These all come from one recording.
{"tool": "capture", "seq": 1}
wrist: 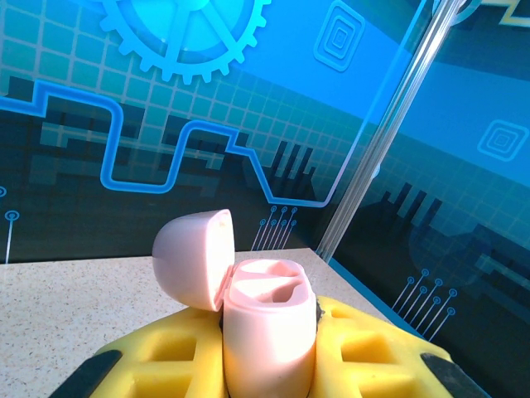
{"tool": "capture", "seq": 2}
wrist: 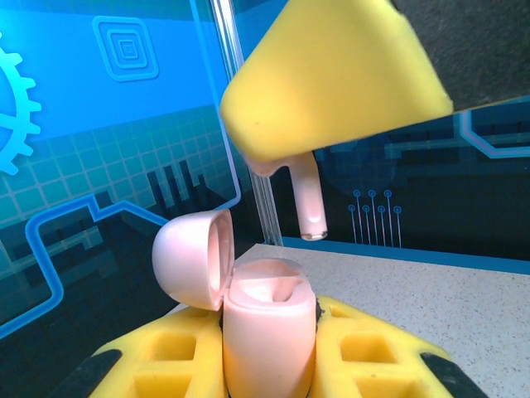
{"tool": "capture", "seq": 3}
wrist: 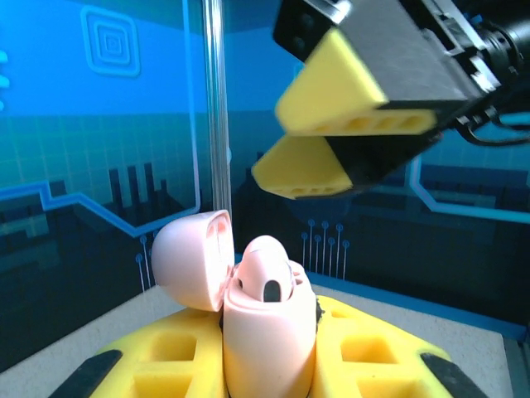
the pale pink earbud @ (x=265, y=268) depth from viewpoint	6.6 cm
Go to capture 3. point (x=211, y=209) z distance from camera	92.7 cm
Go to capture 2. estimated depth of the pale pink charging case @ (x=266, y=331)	6.0 cm
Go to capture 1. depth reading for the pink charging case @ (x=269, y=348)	6.1 cm
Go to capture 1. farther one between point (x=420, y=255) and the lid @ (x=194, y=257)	Point (x=420, y=255)
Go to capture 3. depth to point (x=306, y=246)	84.1 cm
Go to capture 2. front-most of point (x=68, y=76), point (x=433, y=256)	Point (x=68, y=76)
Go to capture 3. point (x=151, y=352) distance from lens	6.3 cm
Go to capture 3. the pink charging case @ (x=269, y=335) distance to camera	6.0 cm
